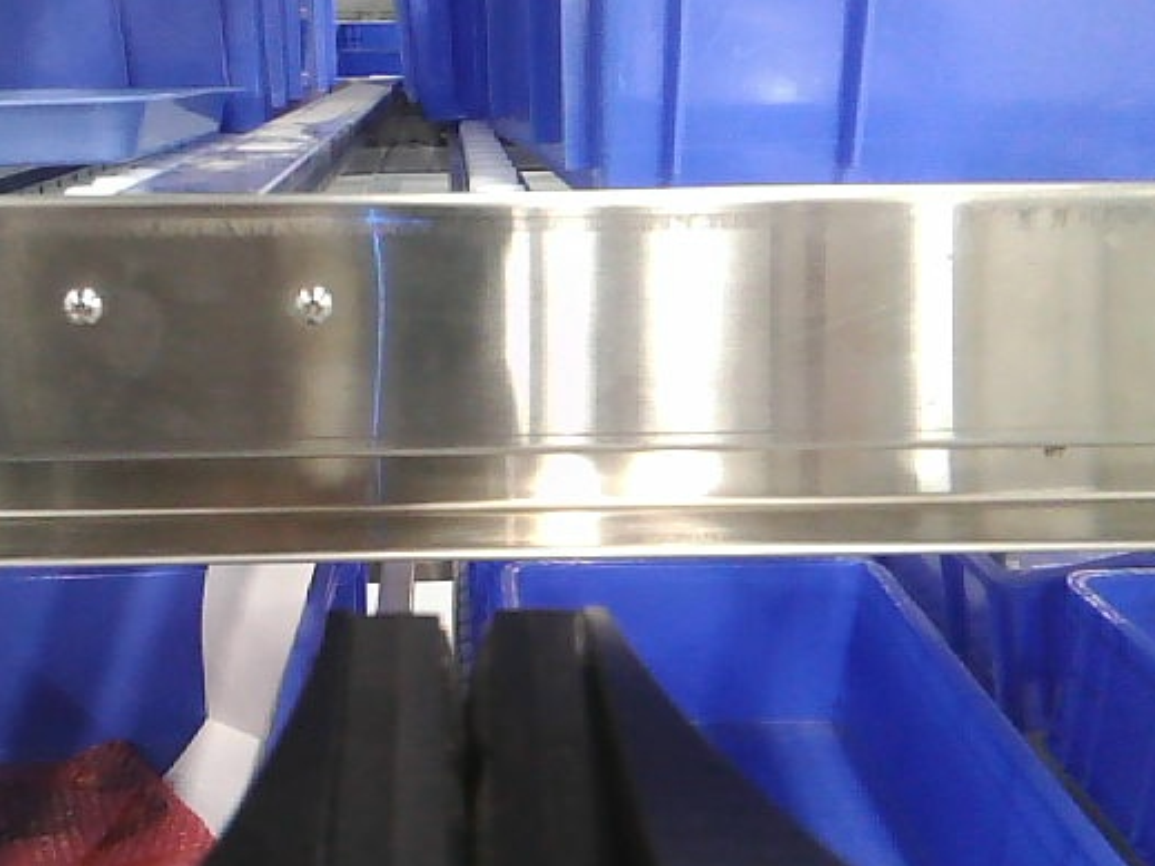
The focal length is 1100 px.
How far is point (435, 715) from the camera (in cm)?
9.6
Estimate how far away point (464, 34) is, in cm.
108.9
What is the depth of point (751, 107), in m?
0.341
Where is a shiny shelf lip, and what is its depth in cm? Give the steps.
Position in the image: (459, 366)
Edge pixels: (455, 201), (460, 548)
Span in the image = √((460 − 455)² + (548 − 201)²) = 347 px
Physical span ≈ 9.2 cm
Depth = focal length × physical span / span in the image = 1100 × 9.2 / 347 = 29.2 cm
